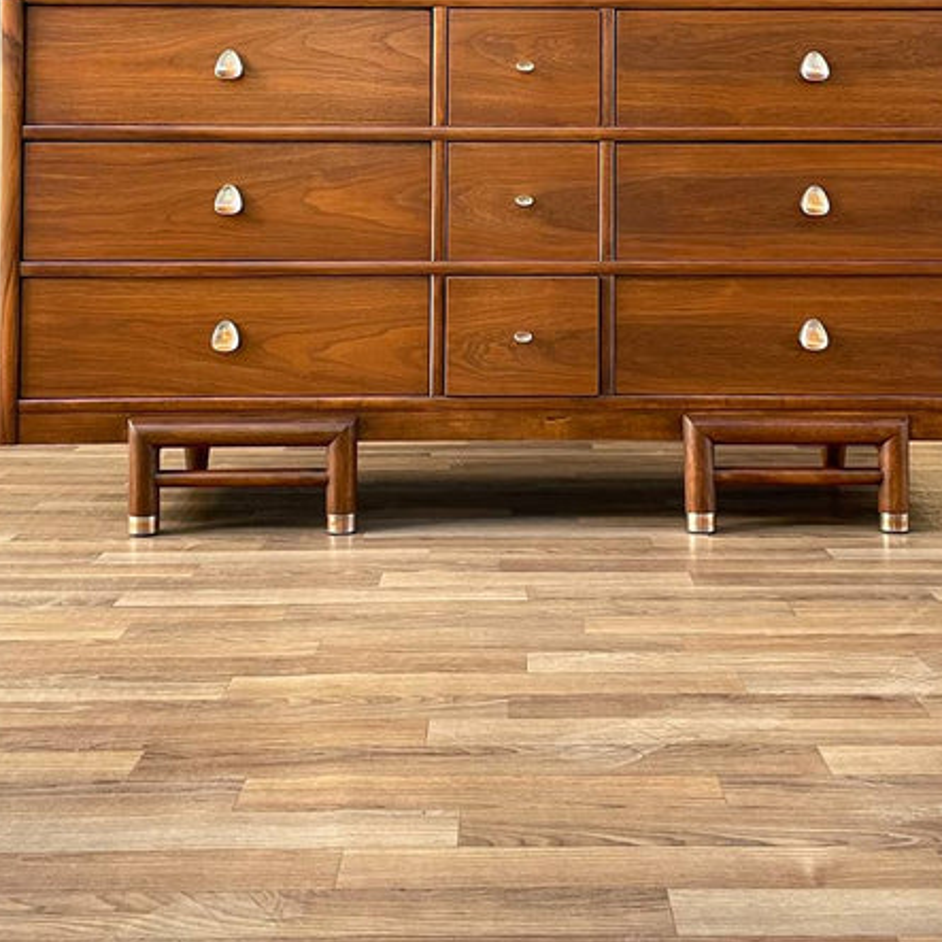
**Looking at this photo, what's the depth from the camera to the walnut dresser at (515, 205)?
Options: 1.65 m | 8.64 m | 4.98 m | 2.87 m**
2.87 m

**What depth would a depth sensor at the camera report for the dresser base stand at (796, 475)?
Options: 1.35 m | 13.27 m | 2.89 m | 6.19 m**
2.89 m

